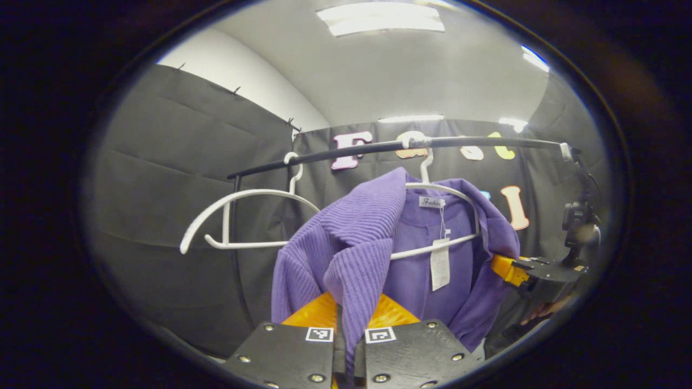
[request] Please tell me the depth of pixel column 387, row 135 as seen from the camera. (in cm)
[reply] roughly 132.7 cm
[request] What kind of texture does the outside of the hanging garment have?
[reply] Ribbed, like corduroy
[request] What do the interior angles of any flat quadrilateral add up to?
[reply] They add up to 360 degrees.
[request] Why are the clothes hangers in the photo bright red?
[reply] The hangers are actually white, not bright red.
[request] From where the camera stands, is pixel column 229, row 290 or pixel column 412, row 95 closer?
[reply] pixel column 229, row 290
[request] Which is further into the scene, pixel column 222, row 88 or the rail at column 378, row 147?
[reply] pixel column 222, row 88
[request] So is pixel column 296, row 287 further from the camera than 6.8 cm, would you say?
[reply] yes
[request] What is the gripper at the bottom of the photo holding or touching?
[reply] Part of the purple garment
